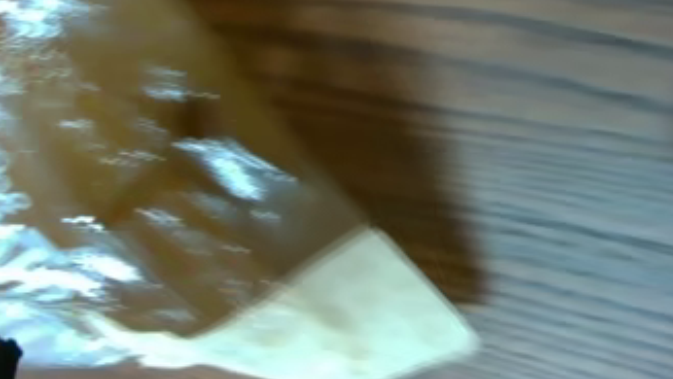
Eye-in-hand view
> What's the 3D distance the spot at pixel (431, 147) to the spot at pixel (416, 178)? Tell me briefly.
0.8cm
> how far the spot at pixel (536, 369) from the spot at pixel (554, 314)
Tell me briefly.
1.8cm
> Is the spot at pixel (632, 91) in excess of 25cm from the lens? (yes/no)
no
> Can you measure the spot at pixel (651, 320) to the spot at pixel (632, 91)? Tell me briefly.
Close to 5.0cm.
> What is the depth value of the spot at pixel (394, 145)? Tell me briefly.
About 13.6cm from the camera.
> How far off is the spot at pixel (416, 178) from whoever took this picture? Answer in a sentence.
It's about 13.9cm away.
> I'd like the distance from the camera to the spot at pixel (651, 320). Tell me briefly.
About 13.3cm from the camera.
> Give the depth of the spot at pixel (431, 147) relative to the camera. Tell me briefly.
13.3cm or so.
